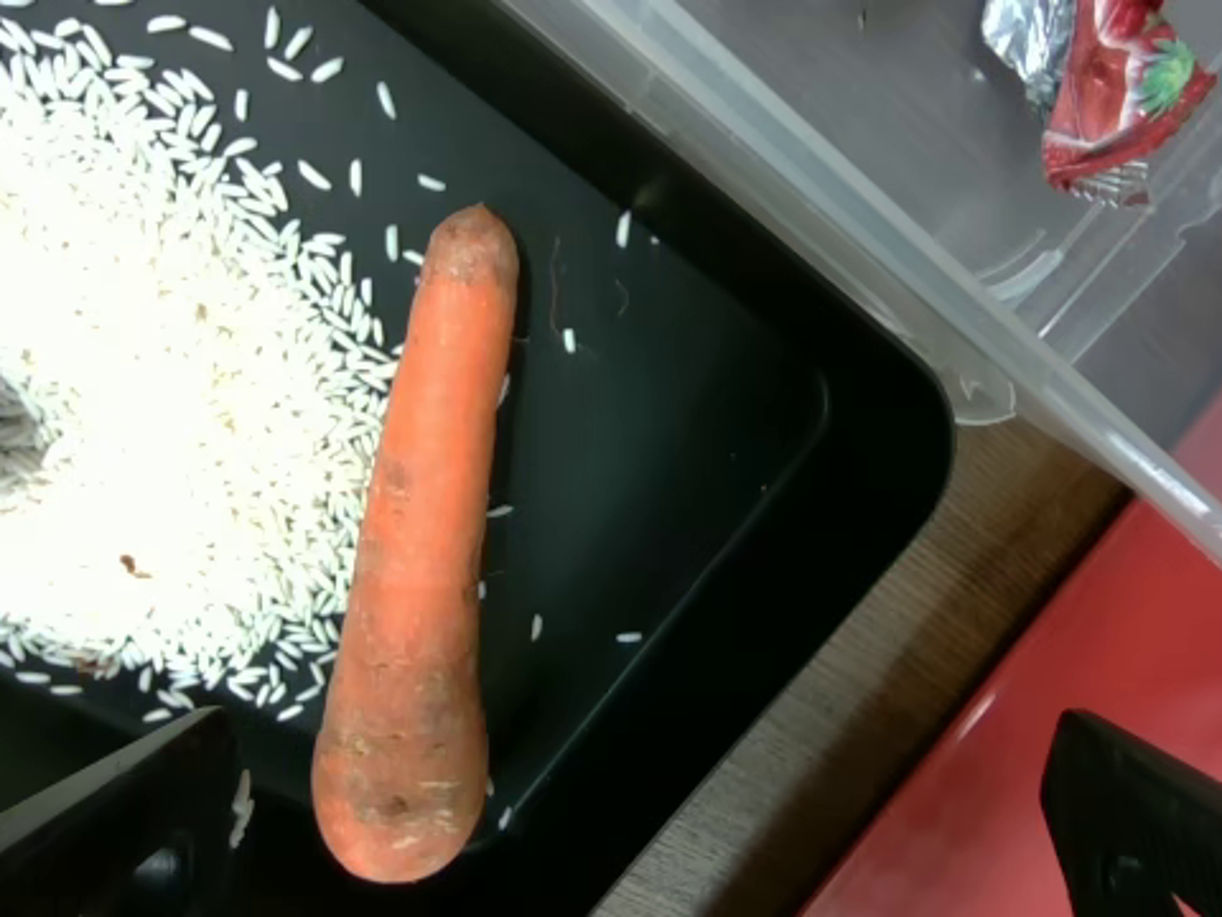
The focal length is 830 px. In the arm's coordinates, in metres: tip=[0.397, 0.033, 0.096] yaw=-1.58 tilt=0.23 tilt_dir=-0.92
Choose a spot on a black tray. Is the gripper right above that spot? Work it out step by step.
Black tray: at (726, 447)
Going straight down, the gripper lands at: (568, 468)
Gap right in the picture ≈ 0.038 m
Gap up in the picture ≈ 0.003 m
Picture right, in the arm's axes = (cos(yaw), sin(yaw)) = (cos(-1.58), sin(-1.58)) = (-0.009, -1.000)
Picture up, in the arm's axes = (-sin(yaw), cos(yaw)) = (1.000, -0.009)
Move = gap right * picture right + gap up * picture up = 0.038 * (-0.009, -1.000) + 0.003 * (1.000, -0.009) = (0.003, -0.038) m
Target = tip + move = (0.397, 0.033) + (0.003, -0.038) = (0.400, -0.005) m
Distance to move = sqrt(0.003^2 + (-0.038)^2) = 0.038 m
Lined up (within 0.02 m)? 0.038 >= 0.02, so no
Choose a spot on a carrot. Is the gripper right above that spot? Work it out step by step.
Carrot: at (398, 780)
Going straight down, the gripper lands at: (568, 468)
Gap right in the picture ≈ -0.039 m
Gap up in the picture ≈ -0.055 m
Picture right, in the arm's axes = (cos(yaw), sin(yaw)) = (cos(-1.58), sin(-1.58)) = (-0.009, -1.000)
Picture up, in the arm's axes = (-sin(yaw), cos(yaw)) = (1.000, -0.009)
Move = gap right * picture right + gap up * picture up = -0.039 * (-0.009, -1.000) + (-0.055) * (1.000, -0.009) = (-0.055, 0.039) m
Target = tip + move = (0.397, 0.033) + (-0.055, 0.039) = (0.342, 0.072) m
Distance to move = sqrt((-0.055)^2 + 0.039^2) = 0.067 m
Lined up (within 0.02 m)? 0.067 >= 0.02, so no
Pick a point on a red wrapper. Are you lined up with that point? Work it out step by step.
Red wrapper: at (1139, 80)
Going straight down, the gripper lands at: (568, 468)
Gap right in the picture ≈ 0.108 m
Gap up in the picture ≈ 0.083 m
Picture right, in the arm's axes = (cos(yaw), sin(yaw)) = (cos(-1.58), sin(-1.58)) = (-0.009, -1.000)
Picture up, in the arm's axes = (-sin(yaw), cos(yaw)) = (1.000, -0.009)
Move = gap right * picture right + gap up * picture up = 0.108 * (-0.009, -1.000) + 0.083 * (1.000, -0.009) = (0.082, -0.109) m
Target = tip + move = (0.397, 0.033) + (0.082, -0.109) = (0.479, -0.076) m
Distance to move = sqrt(0.082^2 + (-0.109)^2) = 0.136 m
Lined up (within 0.02 m)? 0.136 >= 0.02, so no
